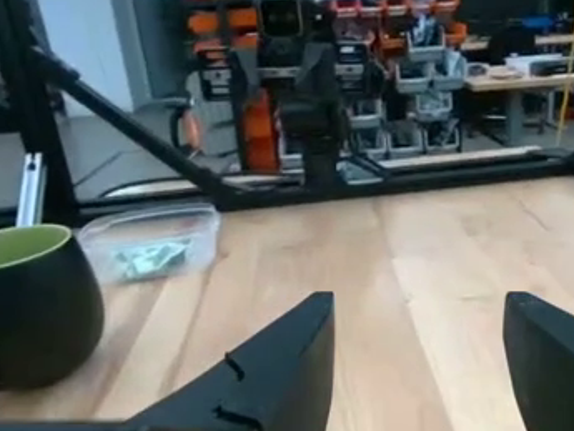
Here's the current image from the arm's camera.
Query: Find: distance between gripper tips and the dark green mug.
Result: 30.3 cm.
